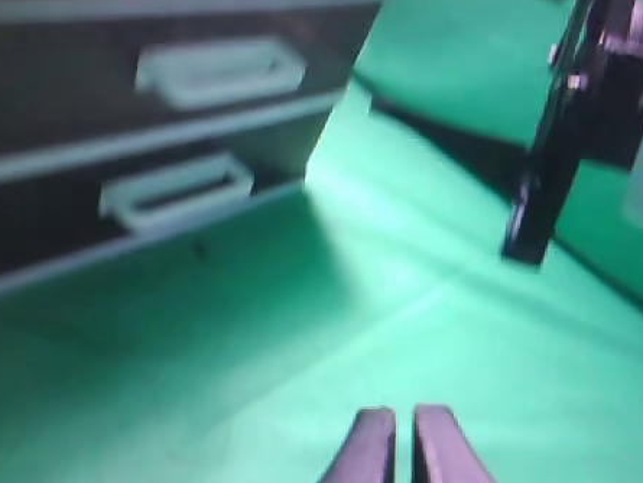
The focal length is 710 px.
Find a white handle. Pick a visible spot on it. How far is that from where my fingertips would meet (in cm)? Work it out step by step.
Where the fingertips would meet: pixel (408, 461), depth ≈ 12.0 cm
White handle: pixel (127, 197), depth ≈ 44.3 cm
Forward = object depth - fingertip depth = 44.3 - 12.0 = 32.3 cm
Right of the fingertips ≈ -16.8 cm
Down from the fingertips ≈ -7.9 cm
Total distance = sqrt(forward^2 + right^2 + down^2) = sqrt(32.3^2 + (-16.8)^2 + (-7.9)^2) = 37.3 cm
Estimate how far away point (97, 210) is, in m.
0.44
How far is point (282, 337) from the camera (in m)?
0.50
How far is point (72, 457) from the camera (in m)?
0.39
